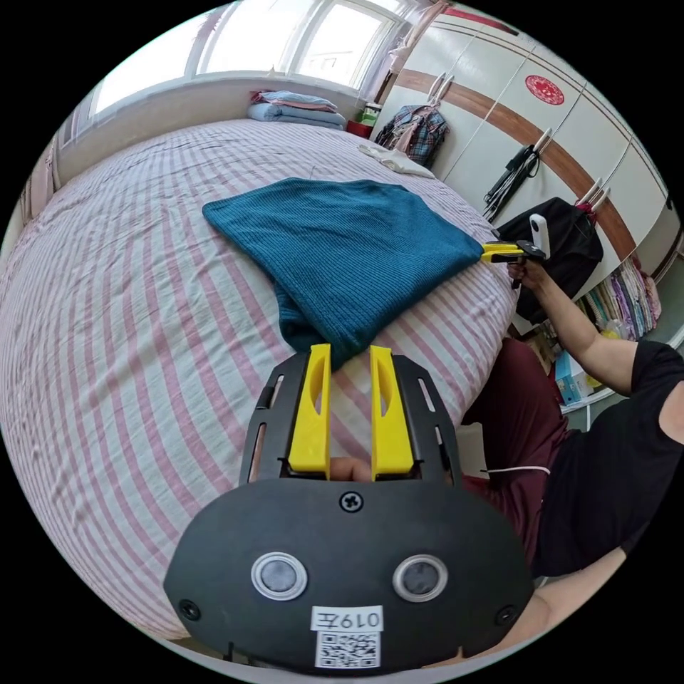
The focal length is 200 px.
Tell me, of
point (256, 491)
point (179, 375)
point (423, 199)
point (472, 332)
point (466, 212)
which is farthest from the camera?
point (466, 212)

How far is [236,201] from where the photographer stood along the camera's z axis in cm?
32.6

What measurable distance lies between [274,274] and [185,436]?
230 mm

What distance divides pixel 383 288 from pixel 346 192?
38.3cm

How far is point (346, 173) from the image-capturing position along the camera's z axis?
1.980 feet

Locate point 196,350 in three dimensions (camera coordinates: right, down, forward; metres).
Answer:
(-0.188, 0.007, 0.213)

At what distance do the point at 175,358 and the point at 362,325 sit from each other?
24.4 cm

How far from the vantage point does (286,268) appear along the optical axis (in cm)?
26.8

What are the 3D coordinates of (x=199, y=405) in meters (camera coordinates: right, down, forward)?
(-0.164, 0.068, 0.185)

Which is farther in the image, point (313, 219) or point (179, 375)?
point (313, 219)

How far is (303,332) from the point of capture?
0.25 metres

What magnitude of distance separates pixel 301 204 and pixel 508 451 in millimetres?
862

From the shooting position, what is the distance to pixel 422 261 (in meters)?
0.36

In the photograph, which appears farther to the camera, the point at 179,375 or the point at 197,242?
the point at 197,242

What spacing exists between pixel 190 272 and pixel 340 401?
0.997ft

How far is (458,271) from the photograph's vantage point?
43.5cm

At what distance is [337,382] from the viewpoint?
248 millimetres

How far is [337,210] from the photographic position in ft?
1.31

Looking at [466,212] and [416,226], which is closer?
[416,226]

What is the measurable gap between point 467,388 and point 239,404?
34.6cm

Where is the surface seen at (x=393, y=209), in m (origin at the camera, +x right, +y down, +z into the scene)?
(0.145, -0.405, 0.507)

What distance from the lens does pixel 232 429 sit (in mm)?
186

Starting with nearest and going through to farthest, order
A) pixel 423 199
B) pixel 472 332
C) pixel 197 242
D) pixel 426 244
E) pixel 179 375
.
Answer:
pixel 179 375 < pixel 197 242 < pixel 472 332 < pixel 426 244 < pixel 423 199
